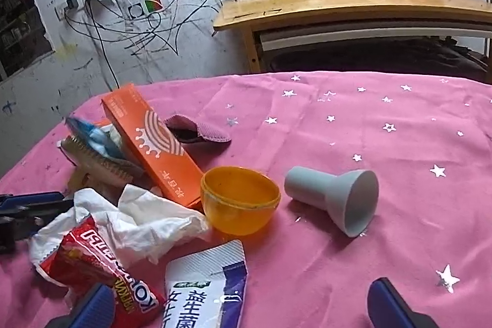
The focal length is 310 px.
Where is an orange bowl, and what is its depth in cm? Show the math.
Pixel: (239, 205)
Opposite edges: (201, 197), (276, 208)
Size in the image = √((276 − 201)² + (208 − 197)²) = 76 px
Actual size ≈ 3.8 cm
Depth = focal length × actual size / size in the image = 310 × 3.8 / 76 = 15.5 cm
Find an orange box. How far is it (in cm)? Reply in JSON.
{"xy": [157, 148], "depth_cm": 17.5}
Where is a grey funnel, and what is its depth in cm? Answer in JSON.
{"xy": [336, 195], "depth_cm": 13.8}
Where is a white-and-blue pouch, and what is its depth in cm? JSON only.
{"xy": [199, 322], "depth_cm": 10.7}
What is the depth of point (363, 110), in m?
0.230
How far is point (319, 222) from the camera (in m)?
0.159
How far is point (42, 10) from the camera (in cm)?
116.5
